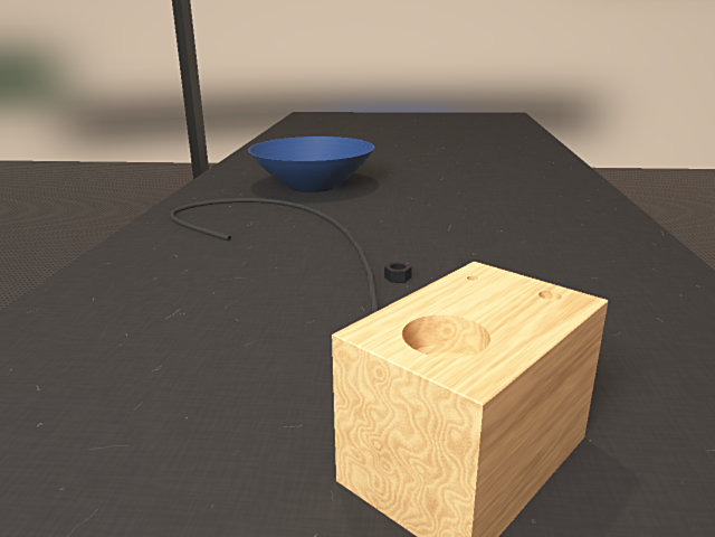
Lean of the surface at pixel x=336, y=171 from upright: 43 deg
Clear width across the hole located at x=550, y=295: 1.0 centimetres
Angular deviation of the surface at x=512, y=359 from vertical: 90 deg
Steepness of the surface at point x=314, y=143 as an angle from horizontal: 53 deg
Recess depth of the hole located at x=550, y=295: 0.4 centimetres
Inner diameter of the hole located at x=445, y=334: 3.5 centimetres
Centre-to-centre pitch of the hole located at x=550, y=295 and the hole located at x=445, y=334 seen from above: 6.3 centimetres
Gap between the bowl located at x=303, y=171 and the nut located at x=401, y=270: 22.4 centimetres
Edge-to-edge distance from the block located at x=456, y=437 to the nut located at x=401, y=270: 14.3 centimetres
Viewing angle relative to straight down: 67 deg
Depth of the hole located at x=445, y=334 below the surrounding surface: 1.5 centimetres
